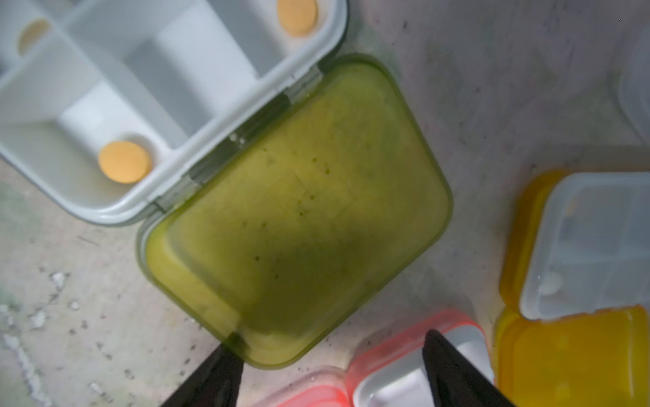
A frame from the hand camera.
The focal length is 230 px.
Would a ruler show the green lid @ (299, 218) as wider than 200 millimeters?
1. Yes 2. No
2.
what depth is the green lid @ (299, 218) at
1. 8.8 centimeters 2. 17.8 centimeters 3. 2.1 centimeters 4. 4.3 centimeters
1.
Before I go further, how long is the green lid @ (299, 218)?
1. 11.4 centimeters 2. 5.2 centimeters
1.
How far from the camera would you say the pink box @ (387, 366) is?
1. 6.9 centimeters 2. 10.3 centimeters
2.
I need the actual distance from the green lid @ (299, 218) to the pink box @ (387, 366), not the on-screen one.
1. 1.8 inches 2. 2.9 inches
2.
